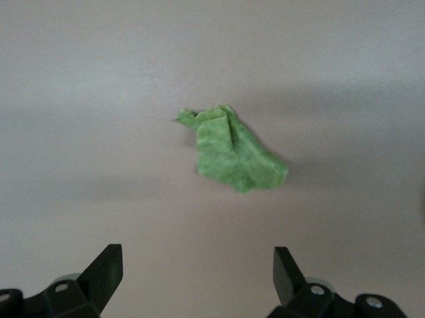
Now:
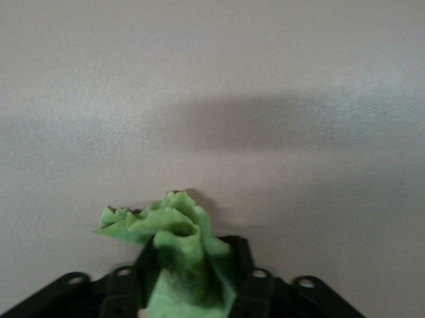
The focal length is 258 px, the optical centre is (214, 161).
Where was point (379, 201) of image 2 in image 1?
[324, 107]
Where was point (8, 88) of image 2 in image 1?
[142, 47]
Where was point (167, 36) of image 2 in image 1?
[221, 21]
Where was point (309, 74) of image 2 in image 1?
[290, 41]
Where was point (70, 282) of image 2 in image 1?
on the gripper
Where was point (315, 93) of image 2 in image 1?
[293, 51]
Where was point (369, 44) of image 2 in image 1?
[321, 25]
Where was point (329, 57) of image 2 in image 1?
[300, 32]
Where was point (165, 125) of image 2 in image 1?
[218, 66]
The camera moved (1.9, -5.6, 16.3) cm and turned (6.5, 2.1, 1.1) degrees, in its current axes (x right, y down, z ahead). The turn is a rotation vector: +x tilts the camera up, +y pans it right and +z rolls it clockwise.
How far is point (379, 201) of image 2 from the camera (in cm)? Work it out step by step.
In image 1: (324, 107)
Lens distortion: small
Corrected for the turn = (324, 107) rotated by (-6.5, -2.1, -1.1) degrees = (310, 136)
Disparity in x = 310 - 379 = -69 px
Pixels from centre = 310 - 214 = 96 px
Depth = (focal length * move right - pixels from centre * move ahead) / disparity = (258 * 1.9 - 96 * 16.3) / (-69) = (490.2 - 1564.8) / (-69) = -1074.6 / (-69) = 15.6 cm
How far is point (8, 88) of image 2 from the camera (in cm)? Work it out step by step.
In image 1: (142, 47)
Lens distortion: small
Corrected for the turn = (142, 47) rotated by (-6.5, -2.1, -1.1) degrees = (133, 81)
Disparity in x = 133 - 8 = 125 px
Pixels from centre = 133 - 214 = -81 px
Depth = (focal length * move right - pixels from centre * move ahead) / disparity = (258 * 1.9 - (-81) * 16.3) / 125 = (490.2 - (-1320.3)) / 125 = 1810.5 / 125 = 14.5 cm
